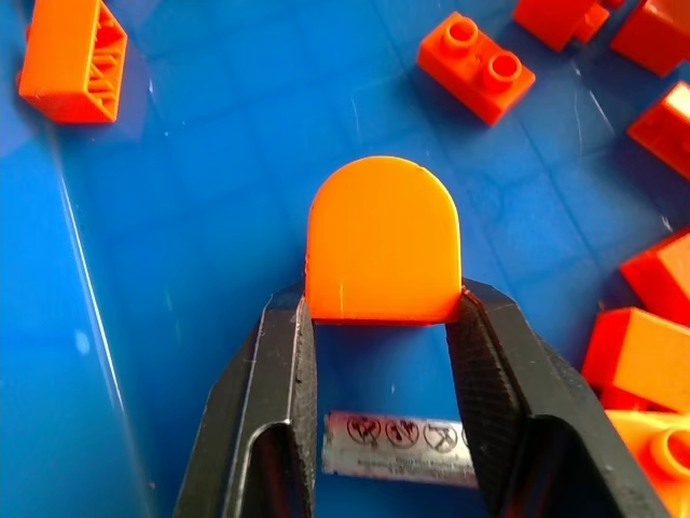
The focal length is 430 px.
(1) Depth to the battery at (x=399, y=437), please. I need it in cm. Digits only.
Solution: 9.9
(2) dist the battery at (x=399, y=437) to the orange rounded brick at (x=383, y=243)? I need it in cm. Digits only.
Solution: 4.6
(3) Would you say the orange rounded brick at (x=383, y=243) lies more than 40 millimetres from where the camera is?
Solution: yes
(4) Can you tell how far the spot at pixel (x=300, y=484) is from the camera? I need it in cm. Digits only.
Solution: 6.5
